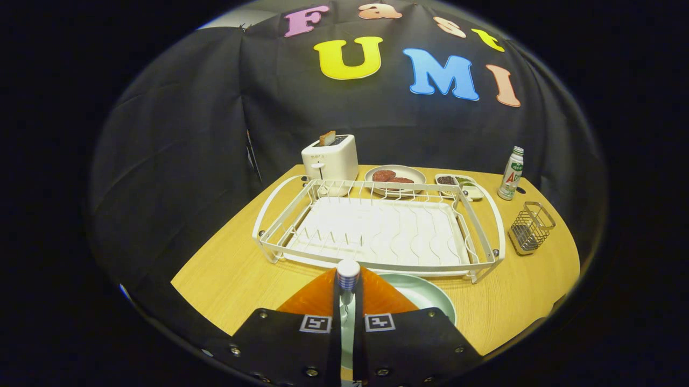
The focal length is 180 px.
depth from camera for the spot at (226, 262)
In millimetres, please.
roughly 319mm
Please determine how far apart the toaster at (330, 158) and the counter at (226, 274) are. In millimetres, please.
roughly 419mm
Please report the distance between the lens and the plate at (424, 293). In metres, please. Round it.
roughly 0.22m
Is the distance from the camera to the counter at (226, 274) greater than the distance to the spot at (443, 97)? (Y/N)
N
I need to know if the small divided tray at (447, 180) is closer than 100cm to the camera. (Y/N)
Y
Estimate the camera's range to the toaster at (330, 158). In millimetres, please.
roughly 454mm
